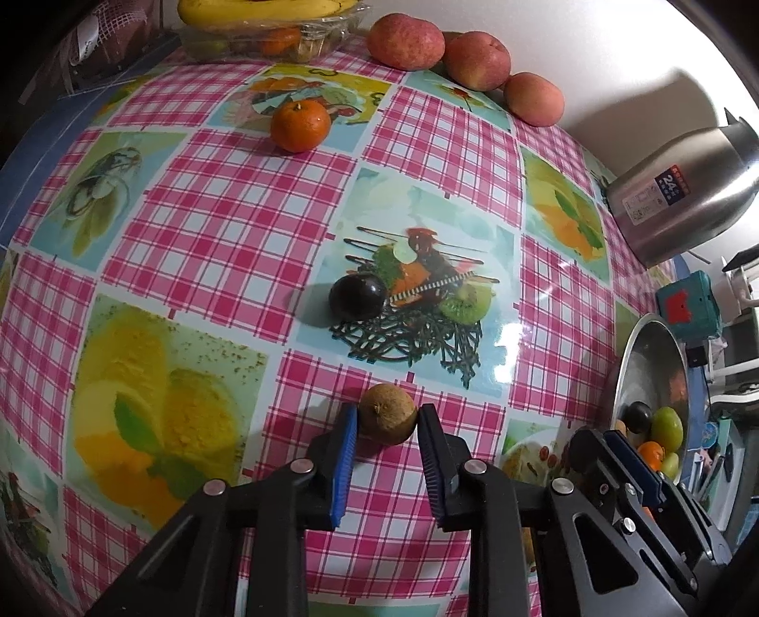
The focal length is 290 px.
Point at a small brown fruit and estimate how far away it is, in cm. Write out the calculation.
Pixel: (388, 414)
Opposite edges: (387, 383), (387, 446)
Span in the image = 446 - 383 = 63 px
True span ≈ 2.7 cm
Distance = focal length × true span / span in the image = 290 × 2.7 / 63 = 12.4 cm
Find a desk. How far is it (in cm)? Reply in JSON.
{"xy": [228, 223], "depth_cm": 13.2}
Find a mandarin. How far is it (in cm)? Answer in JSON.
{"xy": [300, 125], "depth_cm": 12.8}
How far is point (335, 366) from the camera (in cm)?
13.4
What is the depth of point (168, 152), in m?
0.13
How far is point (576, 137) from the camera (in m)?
0.28
